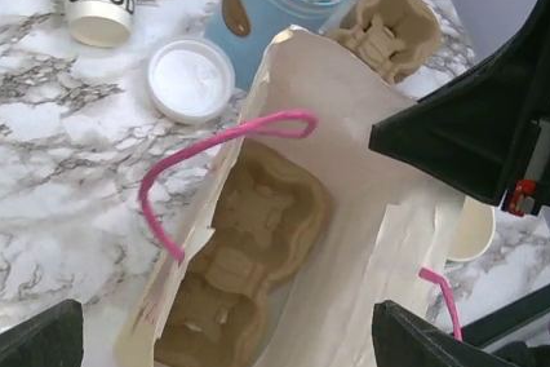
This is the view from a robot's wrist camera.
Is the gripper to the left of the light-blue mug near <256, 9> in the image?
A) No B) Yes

B)

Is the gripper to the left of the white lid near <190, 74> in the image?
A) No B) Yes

A)

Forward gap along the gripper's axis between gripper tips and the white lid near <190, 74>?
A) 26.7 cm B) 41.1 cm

B)

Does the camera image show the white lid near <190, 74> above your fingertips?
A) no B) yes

B)

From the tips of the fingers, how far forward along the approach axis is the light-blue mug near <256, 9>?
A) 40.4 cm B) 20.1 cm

A)

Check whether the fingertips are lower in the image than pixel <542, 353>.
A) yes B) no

B)

